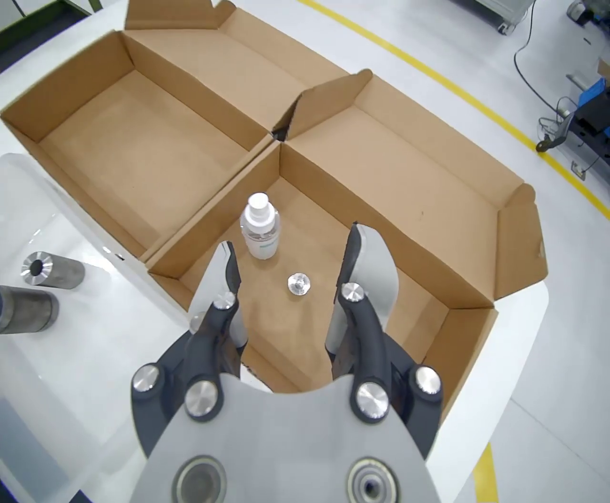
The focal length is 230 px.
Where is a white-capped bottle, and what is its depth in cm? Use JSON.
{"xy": [260, 232], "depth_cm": 20.9}
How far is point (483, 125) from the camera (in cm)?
130.3
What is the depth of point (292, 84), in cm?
40.3
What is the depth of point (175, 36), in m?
0.36
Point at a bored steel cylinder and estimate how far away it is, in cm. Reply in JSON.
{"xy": [53, 272], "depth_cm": 23.7}
